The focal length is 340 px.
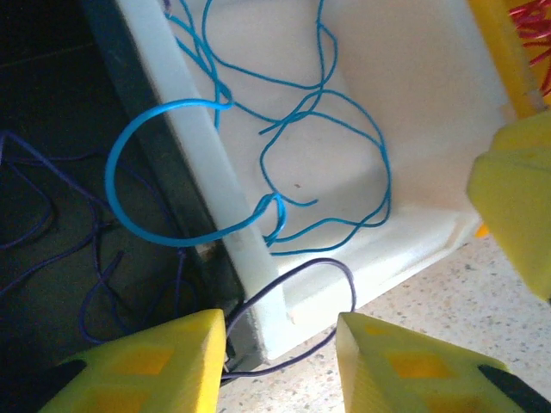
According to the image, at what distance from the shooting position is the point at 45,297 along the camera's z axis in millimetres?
149

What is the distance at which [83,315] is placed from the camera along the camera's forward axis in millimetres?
152

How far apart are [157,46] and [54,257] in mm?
111

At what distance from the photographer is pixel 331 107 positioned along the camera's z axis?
0.194 m

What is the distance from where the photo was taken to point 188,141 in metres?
0.095

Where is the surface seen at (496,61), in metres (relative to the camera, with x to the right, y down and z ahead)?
(0.084, -0.055, 0.126)

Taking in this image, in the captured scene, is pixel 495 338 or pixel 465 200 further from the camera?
pixel 495 338

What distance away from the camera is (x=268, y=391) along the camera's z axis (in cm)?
17.2

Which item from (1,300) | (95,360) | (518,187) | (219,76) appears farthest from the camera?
(219,76)

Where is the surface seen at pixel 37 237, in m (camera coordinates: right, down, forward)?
(-0.108, 0.014, 0.150)

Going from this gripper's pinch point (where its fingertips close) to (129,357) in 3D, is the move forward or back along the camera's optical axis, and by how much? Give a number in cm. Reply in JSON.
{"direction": "back", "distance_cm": 2.5}

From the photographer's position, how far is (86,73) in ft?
0.531

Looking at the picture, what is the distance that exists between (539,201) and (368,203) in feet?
0.379

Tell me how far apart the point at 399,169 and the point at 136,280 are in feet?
0.495

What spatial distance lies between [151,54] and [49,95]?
0.095m

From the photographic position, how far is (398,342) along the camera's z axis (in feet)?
0.234

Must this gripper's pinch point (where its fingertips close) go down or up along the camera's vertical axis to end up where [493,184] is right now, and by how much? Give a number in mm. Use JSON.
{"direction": "up", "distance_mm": 40}

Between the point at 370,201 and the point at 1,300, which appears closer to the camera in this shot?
the point at 1,300

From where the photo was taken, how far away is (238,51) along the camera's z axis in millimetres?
181

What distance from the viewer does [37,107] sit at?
0.509 ft

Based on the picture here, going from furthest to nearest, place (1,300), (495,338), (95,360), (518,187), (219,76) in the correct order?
(495,338) → (219,76) → (1,300) → (518,187) → (95,360)

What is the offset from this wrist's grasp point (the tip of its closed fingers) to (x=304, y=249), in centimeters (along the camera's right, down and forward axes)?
(1.4, -1.0, 8.9)

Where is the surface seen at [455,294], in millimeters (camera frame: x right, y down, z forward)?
(112, 55, 206)

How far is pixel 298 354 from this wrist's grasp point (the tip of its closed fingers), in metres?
0.096

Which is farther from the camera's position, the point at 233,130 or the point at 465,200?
the point at 233,130

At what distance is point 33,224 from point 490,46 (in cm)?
20.5

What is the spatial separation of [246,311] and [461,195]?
116 millimetres
